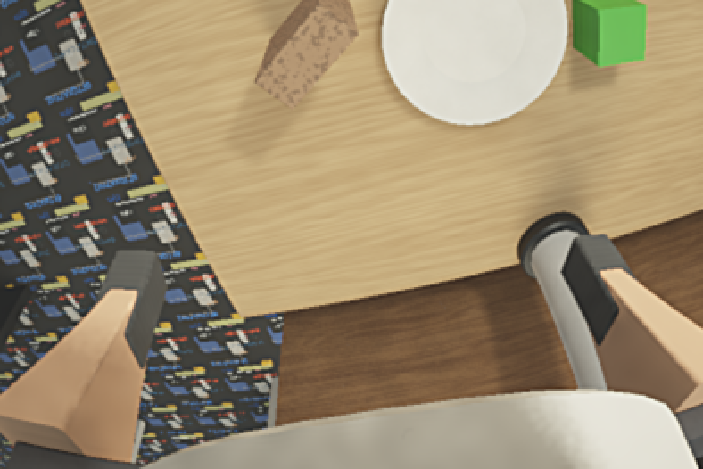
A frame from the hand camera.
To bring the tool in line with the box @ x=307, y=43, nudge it left.
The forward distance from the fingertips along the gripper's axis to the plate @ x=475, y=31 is 31.1 cm.
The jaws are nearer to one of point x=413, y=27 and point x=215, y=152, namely point x=413, y=27.
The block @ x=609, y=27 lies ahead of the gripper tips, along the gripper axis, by 26.3 cm.
